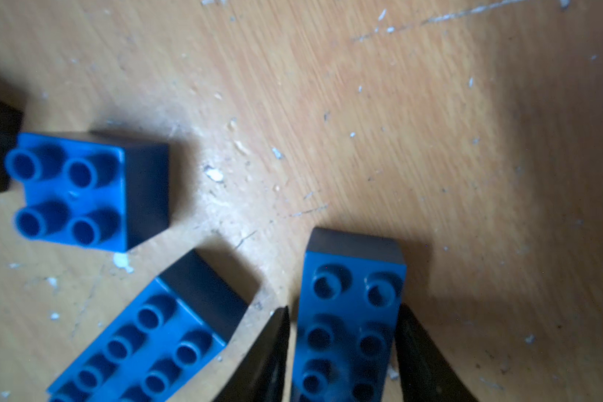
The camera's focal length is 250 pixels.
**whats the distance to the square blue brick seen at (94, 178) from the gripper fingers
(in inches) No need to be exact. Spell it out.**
four inches

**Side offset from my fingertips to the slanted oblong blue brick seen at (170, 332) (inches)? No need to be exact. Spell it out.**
left: two inches

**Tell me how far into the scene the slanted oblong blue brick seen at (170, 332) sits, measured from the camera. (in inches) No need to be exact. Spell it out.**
three inches

